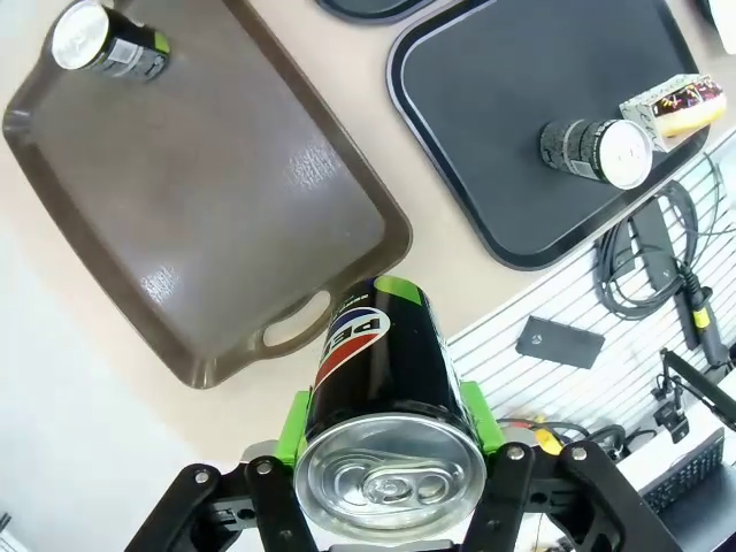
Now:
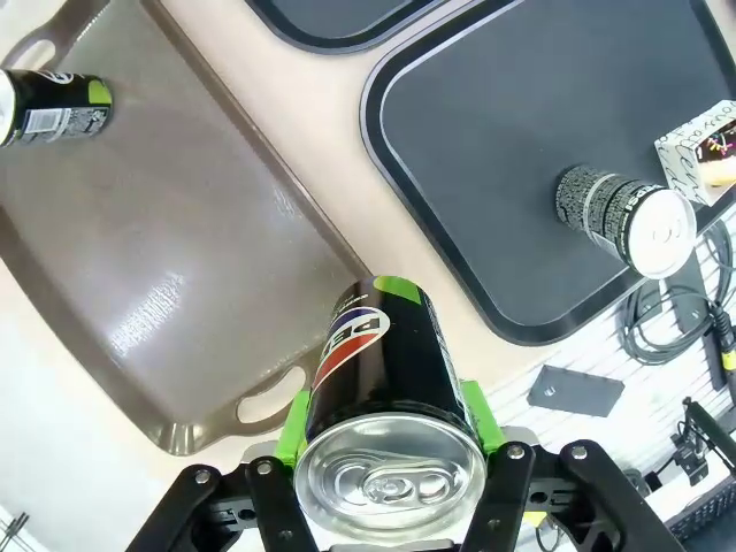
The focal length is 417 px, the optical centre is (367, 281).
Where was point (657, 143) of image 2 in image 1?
[621, 106]
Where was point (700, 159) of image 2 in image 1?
[656, 114]
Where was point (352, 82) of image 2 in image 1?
[379, 47]
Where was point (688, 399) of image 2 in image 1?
[665, 349]
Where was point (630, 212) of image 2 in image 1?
[599, 136]
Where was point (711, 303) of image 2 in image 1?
[680, 262]
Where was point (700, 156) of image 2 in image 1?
[656, 112]
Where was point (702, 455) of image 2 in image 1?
[682, 412]
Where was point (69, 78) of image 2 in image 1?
[141, 24]
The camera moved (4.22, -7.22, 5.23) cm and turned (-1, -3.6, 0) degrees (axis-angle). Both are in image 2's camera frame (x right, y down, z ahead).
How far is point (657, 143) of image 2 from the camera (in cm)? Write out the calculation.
Same point in image 1: (621, 106)
Lens distortion: too large to triangulate
Estimated depth ≈ 27.5 cm
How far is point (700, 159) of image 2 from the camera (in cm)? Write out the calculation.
Same point in image 1: (656, 114)
Lens distortion: too large to triangulate
Estimated depth ≈ 23.2 cm
